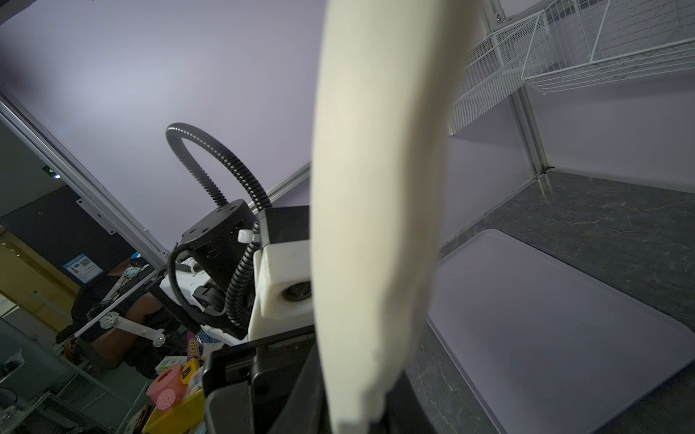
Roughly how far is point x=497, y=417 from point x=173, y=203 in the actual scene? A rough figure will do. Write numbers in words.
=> seventy-six centimetres
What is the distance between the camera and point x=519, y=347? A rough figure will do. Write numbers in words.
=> forty centimetres
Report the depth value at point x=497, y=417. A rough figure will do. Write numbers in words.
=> thirty-five centimetres
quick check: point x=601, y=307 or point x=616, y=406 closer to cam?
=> point x=616, y=406
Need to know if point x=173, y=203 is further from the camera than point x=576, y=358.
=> yep
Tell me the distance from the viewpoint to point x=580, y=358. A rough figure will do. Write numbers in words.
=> thirty-five centimetres
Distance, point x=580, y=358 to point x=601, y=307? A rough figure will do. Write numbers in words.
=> nine centimetres
